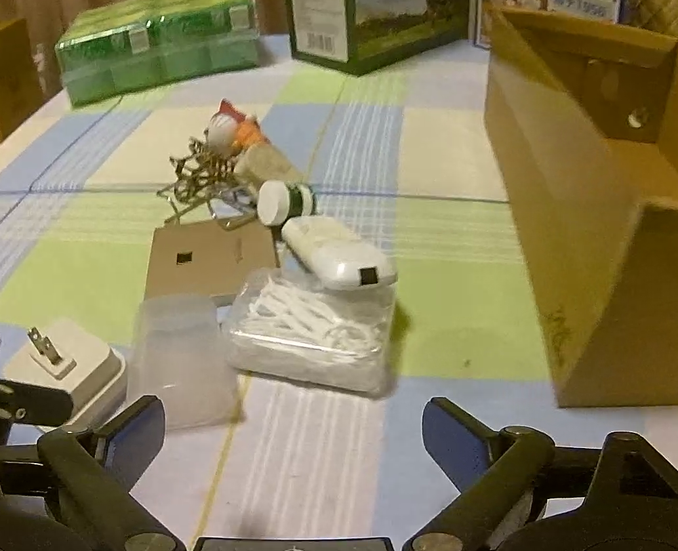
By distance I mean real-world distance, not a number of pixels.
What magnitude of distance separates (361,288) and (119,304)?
16.6 centimetres

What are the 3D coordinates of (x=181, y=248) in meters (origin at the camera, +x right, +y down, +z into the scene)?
(-0.112, -0.020, 0.336)

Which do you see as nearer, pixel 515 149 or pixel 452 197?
pixel 515 149

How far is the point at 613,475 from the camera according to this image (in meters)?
0.070

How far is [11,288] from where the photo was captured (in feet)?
1.043

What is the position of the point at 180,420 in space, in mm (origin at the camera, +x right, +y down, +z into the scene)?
(-80, 74, 235)

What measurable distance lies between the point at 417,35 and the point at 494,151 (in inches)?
11.63

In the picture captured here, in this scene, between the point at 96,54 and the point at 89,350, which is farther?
the point at 96,54

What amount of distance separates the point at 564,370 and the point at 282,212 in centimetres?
21.0

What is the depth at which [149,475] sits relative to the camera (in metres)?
0.215

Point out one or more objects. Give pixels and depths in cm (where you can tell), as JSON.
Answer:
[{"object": "open brown cardboard box", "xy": [623, 240], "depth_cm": 16.9}, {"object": "clear plastic lid", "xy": [183, 358]}]

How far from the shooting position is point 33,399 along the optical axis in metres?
0.176

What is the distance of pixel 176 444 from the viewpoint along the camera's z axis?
0.229 meters

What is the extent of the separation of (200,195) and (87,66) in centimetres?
31.7

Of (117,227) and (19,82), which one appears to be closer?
(117,227)

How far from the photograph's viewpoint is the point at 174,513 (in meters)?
0.201

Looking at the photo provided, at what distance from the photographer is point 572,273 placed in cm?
22.8

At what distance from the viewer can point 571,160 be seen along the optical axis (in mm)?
224
